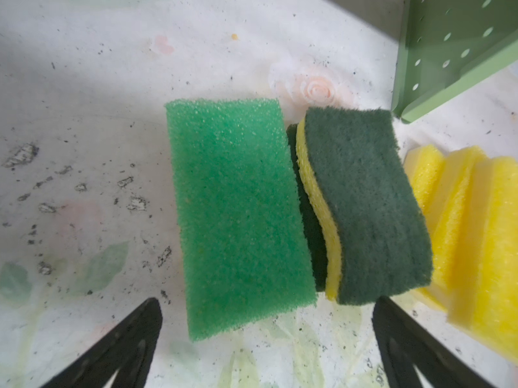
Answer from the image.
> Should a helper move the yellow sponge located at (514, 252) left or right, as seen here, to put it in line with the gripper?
left
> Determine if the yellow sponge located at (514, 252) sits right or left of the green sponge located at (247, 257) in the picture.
right
